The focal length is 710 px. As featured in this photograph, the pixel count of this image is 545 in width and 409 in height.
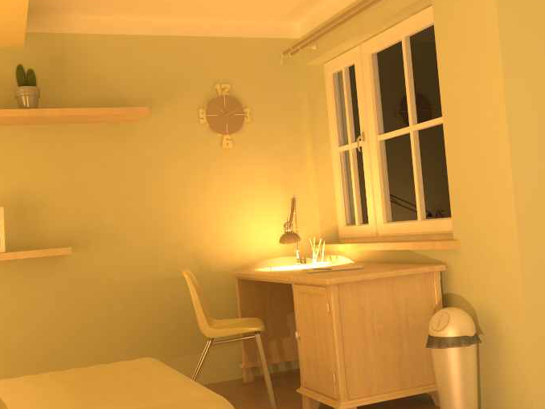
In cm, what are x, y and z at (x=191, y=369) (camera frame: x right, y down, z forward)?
(-53, 107, 461)

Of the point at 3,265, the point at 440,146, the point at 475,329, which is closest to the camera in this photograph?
the point at 475,329

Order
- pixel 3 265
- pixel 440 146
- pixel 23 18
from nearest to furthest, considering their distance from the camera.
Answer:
pixel 23 18 < pixel 440 146 < pixel 3 265

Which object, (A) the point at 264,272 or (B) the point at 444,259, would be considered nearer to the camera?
(B) the point at 444,259

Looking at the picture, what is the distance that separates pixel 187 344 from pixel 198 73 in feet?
5.86

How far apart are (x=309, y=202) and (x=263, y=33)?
1217 millimetres

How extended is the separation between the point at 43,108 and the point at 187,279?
1.42 meters

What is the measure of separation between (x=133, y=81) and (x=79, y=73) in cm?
34

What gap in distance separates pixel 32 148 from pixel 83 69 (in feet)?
1.93

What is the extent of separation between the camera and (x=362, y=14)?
4.26m

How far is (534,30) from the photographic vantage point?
329 centimetres

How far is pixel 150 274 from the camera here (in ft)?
14.9

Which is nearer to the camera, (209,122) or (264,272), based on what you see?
(264,272)

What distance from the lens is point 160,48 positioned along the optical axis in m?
4.67

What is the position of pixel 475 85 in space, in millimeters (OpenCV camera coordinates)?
(955, -559, 3374)

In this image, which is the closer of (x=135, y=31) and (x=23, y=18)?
(x=23, y=18)

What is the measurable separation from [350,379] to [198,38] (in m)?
2.53

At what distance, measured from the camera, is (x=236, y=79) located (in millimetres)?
4859

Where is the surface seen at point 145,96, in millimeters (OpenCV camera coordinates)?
(-817, -700, 4610)

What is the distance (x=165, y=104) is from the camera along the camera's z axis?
4657 millimetres

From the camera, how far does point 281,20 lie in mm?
4938

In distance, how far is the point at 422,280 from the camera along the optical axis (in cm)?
361

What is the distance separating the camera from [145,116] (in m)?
4.41
